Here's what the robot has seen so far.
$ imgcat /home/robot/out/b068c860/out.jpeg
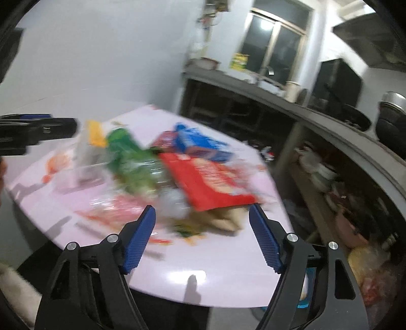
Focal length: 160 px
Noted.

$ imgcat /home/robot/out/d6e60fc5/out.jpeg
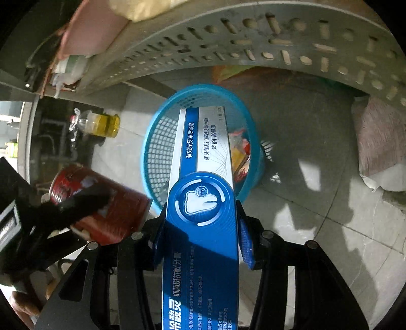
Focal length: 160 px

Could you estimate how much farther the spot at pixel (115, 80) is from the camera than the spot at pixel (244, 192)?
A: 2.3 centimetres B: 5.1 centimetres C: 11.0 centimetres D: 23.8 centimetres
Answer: B
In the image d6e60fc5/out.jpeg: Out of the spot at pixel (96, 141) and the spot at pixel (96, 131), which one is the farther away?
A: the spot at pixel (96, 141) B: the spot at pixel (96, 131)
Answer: A
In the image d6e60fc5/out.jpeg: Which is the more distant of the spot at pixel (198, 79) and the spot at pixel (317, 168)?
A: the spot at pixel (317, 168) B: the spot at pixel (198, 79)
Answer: B
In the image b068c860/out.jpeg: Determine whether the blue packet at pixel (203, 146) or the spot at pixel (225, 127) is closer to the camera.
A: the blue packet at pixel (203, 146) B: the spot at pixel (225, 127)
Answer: A
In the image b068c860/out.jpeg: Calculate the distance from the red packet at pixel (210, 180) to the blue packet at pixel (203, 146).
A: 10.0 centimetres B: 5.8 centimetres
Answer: A
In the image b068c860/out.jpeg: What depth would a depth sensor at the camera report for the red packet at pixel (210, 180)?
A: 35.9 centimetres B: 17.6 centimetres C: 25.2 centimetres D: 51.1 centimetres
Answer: C
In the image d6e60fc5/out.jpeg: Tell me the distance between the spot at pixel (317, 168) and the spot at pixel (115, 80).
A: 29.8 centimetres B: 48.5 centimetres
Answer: B
